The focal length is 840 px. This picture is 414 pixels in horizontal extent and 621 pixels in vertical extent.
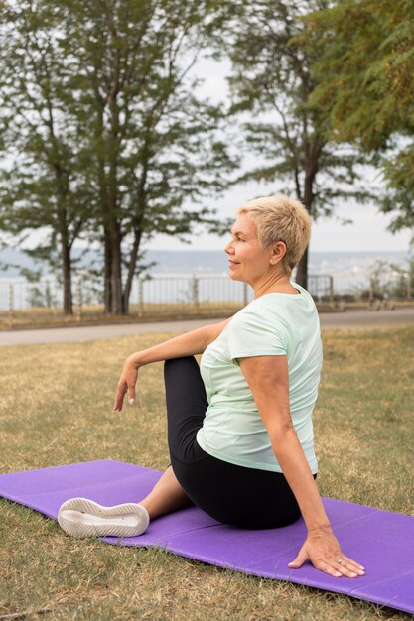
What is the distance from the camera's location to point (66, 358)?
12125 millimetres

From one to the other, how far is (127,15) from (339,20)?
42.2 ft

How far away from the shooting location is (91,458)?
5.56 metres

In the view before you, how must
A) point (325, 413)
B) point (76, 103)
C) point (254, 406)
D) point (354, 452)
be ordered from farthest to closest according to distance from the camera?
point (76, 103) > point (325, 413) > point (354, 452) > point (254, 406)

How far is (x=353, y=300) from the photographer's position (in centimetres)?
2975

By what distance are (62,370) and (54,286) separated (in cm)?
1312

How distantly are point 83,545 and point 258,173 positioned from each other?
75.0ft

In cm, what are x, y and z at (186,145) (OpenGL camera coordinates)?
(-59, 468, -2364)

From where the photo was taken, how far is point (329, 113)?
13.7 m

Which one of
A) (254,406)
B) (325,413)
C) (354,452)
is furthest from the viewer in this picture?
(325,413)

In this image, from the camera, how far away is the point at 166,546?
3.45 metres

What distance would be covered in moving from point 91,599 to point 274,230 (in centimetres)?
156

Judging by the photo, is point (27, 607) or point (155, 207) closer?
point (27, 607)

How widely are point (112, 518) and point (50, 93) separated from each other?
20265mm

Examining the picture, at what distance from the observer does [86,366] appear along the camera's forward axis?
1103 centimetres

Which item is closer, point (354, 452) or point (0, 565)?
point (0, 565)

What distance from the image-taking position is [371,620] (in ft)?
9.17

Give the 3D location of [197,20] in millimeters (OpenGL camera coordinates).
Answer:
(-275, 8044, -23141)

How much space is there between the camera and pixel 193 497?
364 centimetres

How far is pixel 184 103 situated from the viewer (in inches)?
930

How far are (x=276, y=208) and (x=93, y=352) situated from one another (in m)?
9.84

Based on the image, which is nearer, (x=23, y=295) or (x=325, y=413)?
(x=325, y=413)

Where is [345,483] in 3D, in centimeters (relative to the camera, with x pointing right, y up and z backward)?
(81, -101, -488)
